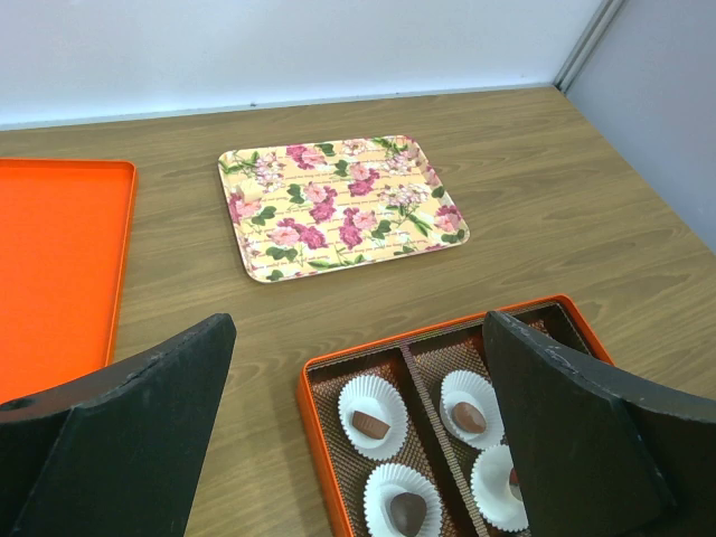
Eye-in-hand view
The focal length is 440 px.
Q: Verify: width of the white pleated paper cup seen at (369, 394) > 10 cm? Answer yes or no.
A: No.
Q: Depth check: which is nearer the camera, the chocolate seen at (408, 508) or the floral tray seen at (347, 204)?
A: The chocolate.
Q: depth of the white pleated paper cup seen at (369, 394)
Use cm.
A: 43.2 cm.
